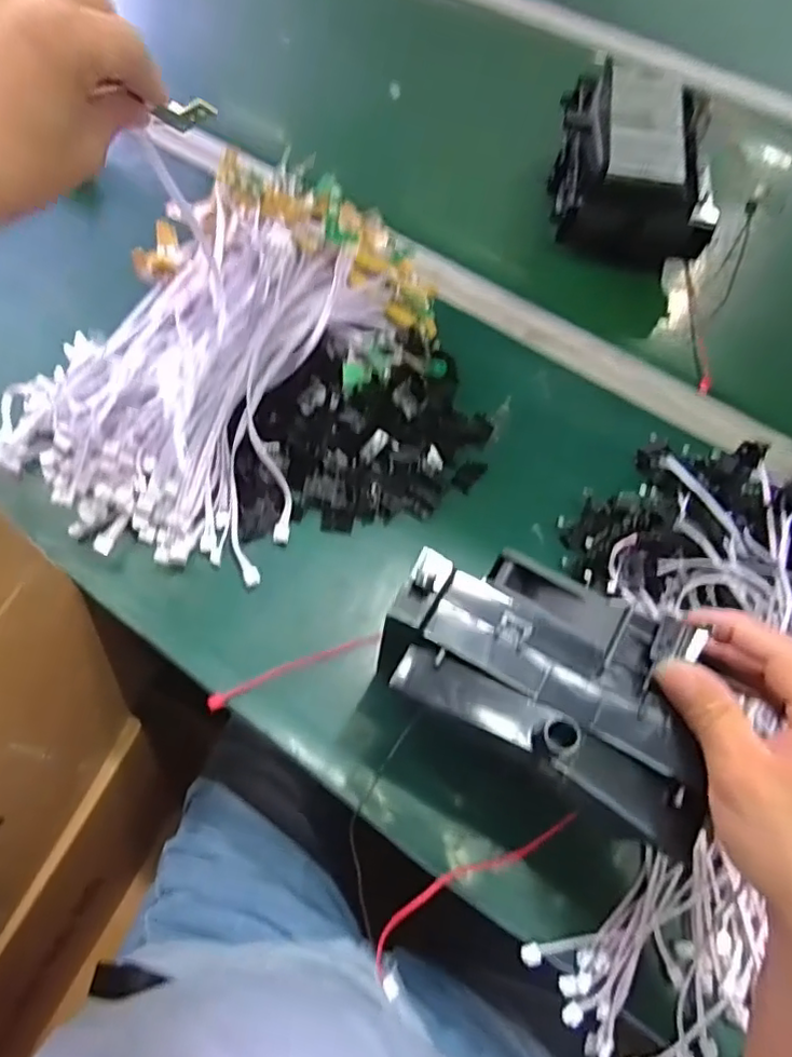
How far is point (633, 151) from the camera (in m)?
0.560
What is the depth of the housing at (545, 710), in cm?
31.3
